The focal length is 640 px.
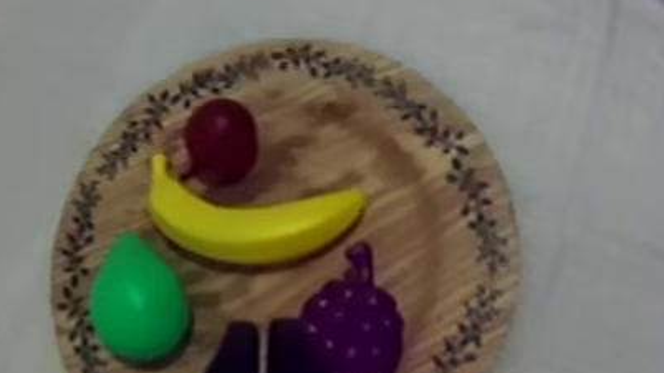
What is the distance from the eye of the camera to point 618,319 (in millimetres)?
382

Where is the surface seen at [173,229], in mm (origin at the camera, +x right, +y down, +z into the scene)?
(-104, 28, 413)

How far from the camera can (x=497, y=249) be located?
40.1cm

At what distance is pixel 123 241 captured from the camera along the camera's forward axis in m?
0.41

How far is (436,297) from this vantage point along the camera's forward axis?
0.40 meters

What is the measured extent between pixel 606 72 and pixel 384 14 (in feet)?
0.59

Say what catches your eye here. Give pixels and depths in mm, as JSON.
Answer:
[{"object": "grapes", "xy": [353, 335], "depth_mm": 350}, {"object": "pear", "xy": [138, 300], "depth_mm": 372}]

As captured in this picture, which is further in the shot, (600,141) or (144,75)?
(144,75)

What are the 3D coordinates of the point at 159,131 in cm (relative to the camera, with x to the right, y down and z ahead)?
(-13.0, -4.2, 47.4)

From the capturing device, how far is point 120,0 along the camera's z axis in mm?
545

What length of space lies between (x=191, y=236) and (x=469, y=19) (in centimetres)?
26.7

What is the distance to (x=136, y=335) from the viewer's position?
0.37 meters

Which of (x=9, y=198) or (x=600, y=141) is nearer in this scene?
(x=600, y=141)

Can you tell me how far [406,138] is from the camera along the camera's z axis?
0.44m

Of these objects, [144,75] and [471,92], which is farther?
[144,75]

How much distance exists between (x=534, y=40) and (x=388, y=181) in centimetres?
16.1

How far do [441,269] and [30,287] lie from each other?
0.31m

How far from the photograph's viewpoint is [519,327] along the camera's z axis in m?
0.39
